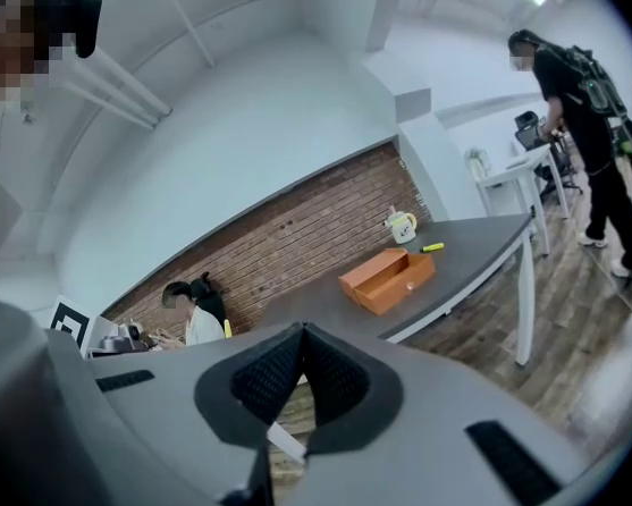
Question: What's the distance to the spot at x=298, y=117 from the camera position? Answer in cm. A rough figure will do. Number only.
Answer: 107

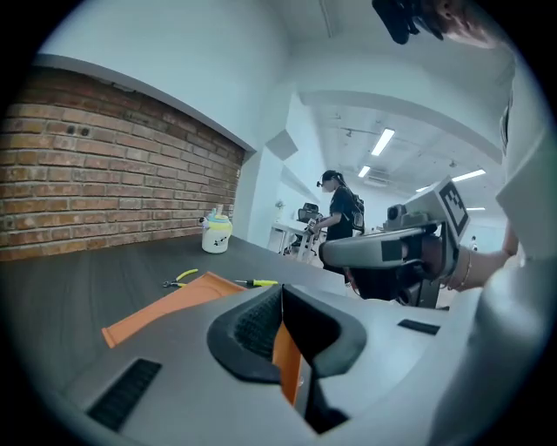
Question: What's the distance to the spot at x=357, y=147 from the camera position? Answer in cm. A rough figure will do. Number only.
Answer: 320

